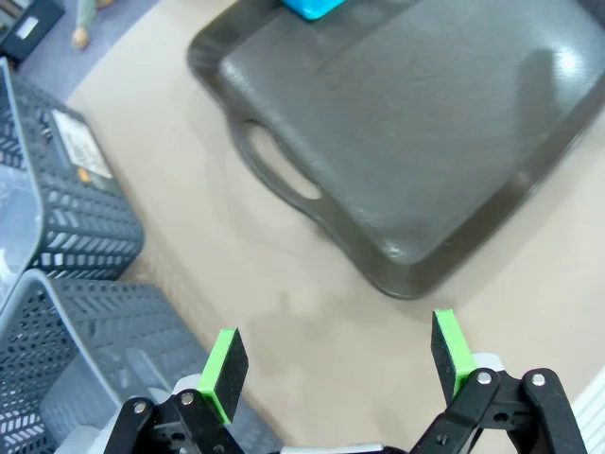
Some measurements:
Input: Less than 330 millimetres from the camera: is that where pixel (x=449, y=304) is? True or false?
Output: true
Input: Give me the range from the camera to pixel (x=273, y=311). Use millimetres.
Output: 262
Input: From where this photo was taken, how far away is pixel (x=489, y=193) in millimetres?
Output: 233
